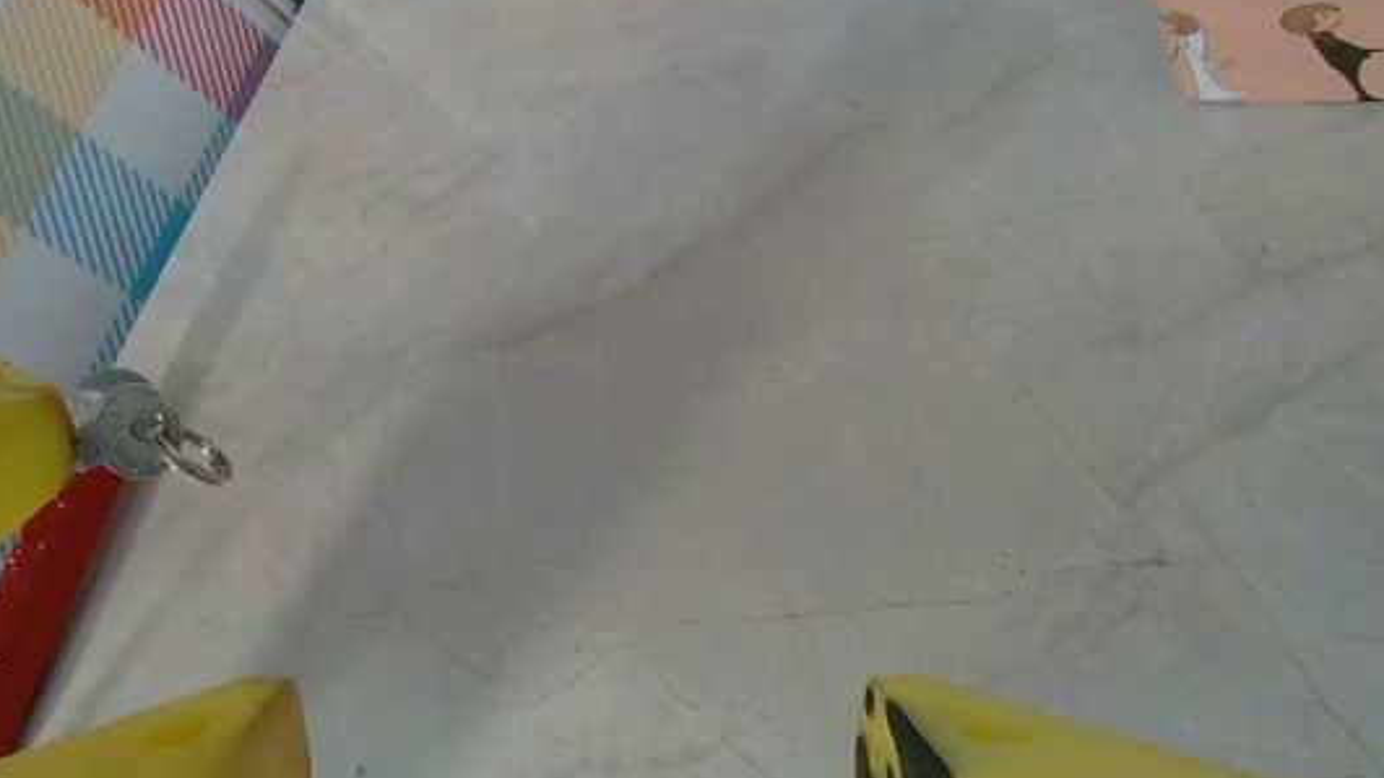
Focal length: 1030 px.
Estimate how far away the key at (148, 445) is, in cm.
58.9
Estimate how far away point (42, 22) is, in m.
0.734
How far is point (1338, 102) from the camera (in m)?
0.269
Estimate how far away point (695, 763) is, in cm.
28.9
